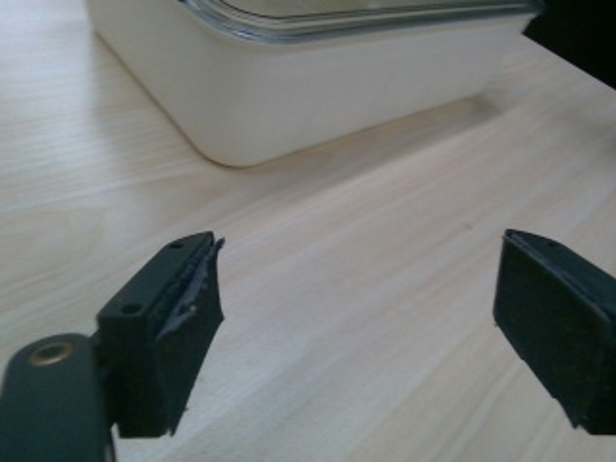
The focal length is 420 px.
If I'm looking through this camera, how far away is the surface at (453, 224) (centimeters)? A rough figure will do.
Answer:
25 cm
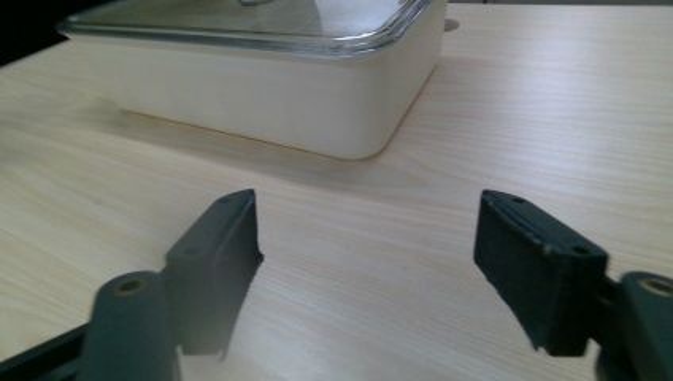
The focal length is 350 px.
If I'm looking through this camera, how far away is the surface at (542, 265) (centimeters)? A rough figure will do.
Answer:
7 cm
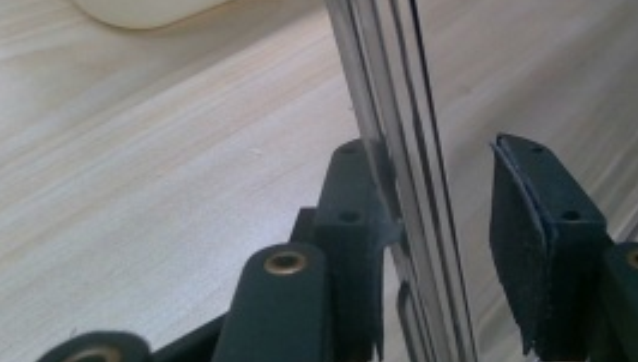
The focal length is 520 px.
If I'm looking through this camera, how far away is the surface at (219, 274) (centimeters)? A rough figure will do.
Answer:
17 cm
